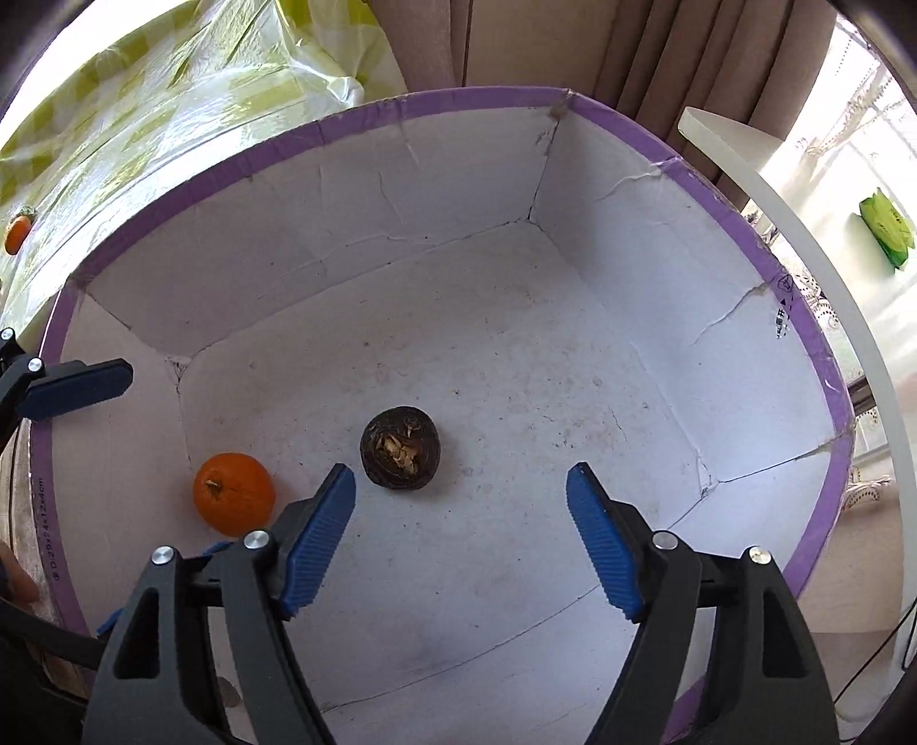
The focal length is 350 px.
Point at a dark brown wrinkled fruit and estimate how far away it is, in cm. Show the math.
Pixel: (399, 446)
Edges: (400, 406), (400, 489)
Size in pixels = 489 - 406 = 83 px
Physical size ~ 4.0 cm
Distance = focal length * physical size / size in pixels = 350 * 4.0 / 83 = 16.9 cm
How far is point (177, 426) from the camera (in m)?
0.171
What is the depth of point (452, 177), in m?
0.186
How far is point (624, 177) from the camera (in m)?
0.162
